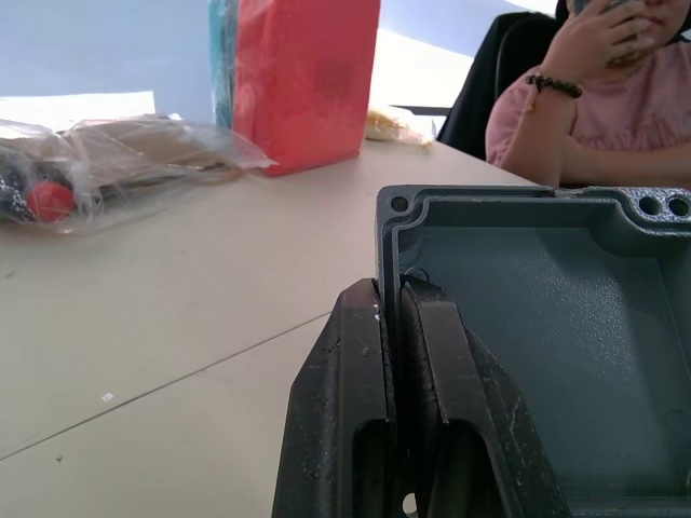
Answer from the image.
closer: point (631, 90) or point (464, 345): point (464, 345)
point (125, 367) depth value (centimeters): 24.8
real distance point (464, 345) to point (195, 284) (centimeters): 28.7
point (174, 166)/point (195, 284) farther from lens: point (174, 166)
